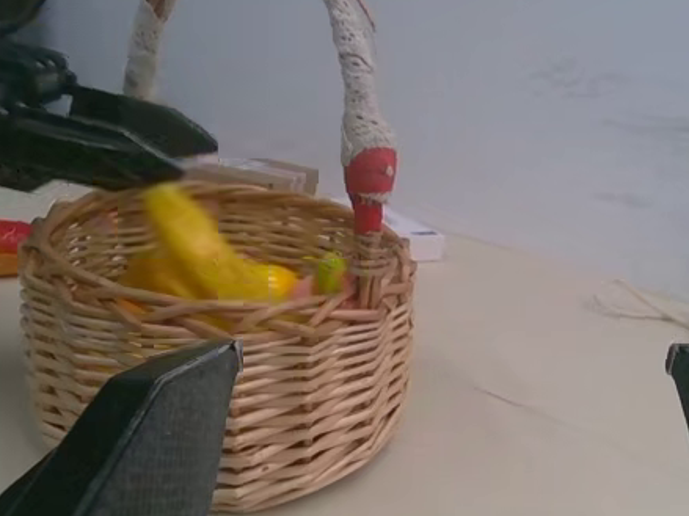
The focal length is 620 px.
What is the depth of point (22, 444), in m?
0.292
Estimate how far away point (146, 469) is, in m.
0.068
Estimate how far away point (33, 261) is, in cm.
24.6
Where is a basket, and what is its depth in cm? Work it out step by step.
Location: (322, 381)
Edge pixels: (25, 342), (410, 351)
Apparent size = sqrt((410 - 25)**2 + (351 - 342)**2) = 385 px
Real size ~ 17.2 cm
Depth = focal length * real size / apparent size = 620 * 17.2 / 385 = 27.7 cm
